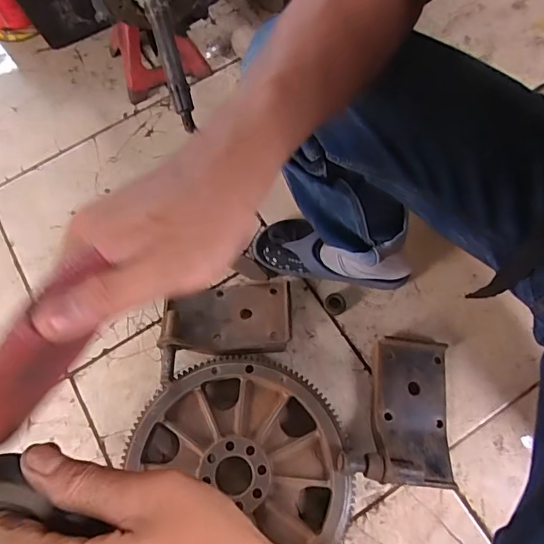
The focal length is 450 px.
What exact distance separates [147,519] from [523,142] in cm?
40.6

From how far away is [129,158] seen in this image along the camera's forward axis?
0.868m

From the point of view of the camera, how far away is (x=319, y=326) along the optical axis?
0.726 metres

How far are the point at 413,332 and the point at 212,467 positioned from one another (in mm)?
361

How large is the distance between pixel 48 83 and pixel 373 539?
101.8 centimetres

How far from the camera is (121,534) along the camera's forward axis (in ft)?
0.561

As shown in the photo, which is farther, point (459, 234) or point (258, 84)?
point (459, 234)

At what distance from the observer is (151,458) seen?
0.667 metres

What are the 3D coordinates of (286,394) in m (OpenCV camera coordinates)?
(0.021, 0.176, 0.650)

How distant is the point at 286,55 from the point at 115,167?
689 millimetres

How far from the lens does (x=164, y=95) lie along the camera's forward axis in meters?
0.913

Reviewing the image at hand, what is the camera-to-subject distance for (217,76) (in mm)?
925

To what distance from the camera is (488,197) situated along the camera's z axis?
16.44 inches

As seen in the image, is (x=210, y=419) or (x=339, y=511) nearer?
(x=339, y=511)

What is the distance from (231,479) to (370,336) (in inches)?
11.66

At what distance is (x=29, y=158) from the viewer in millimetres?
875

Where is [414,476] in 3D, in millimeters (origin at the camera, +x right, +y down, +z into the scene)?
(189, 271, 597)

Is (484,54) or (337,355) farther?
(484,54)

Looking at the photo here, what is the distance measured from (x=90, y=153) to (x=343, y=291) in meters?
0.550

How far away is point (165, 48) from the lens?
1.974 ft

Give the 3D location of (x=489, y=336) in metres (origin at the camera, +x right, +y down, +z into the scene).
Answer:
(0.337, 0.099, 0.698)

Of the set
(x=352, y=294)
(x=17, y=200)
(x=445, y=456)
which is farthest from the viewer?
(x=17, y=200)

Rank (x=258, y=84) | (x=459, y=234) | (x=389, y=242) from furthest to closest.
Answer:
1. (x=389, y=242)
2. (x=459, y=234)
3. (x=258, y=84)
